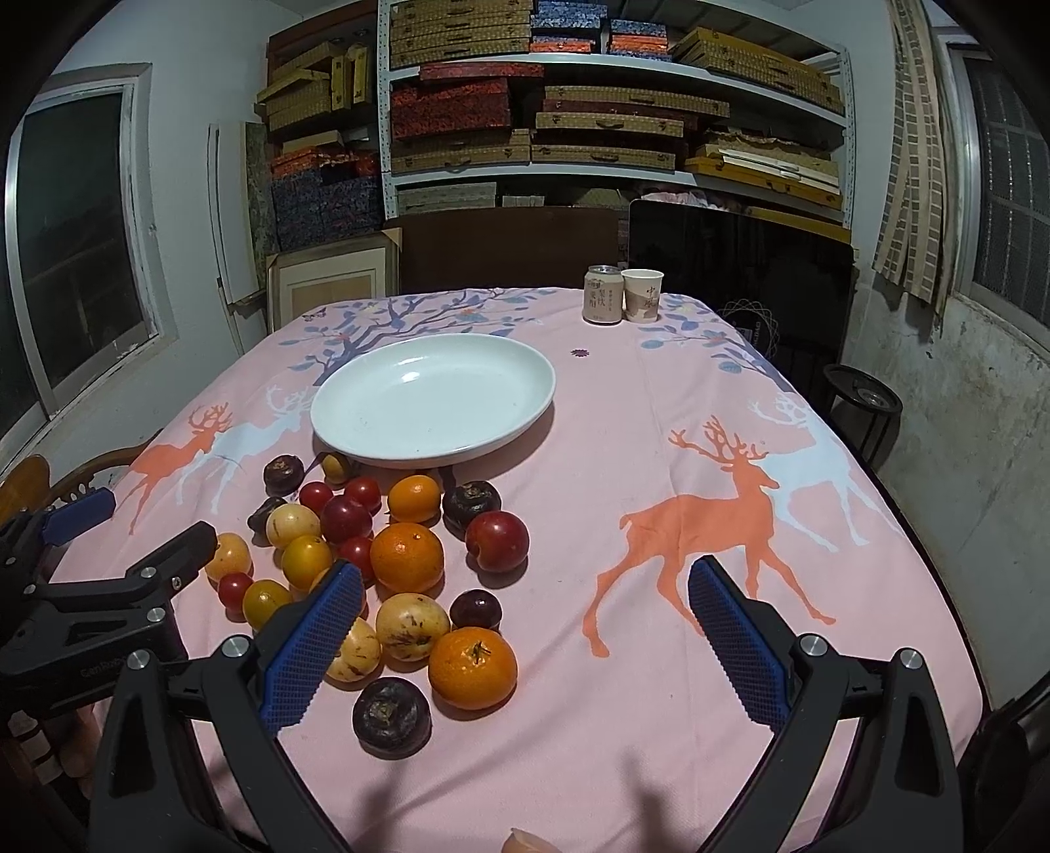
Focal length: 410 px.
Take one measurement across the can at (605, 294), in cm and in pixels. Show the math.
Actual size ~ 6.4 cm
Edges: (583, 293), (623, 295)
Size in the image = sqrt((623 - 583)**2 + (295 - 293)**2) = 40 px
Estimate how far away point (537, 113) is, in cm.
107.9
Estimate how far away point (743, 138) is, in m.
1.125
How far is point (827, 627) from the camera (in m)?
0.194
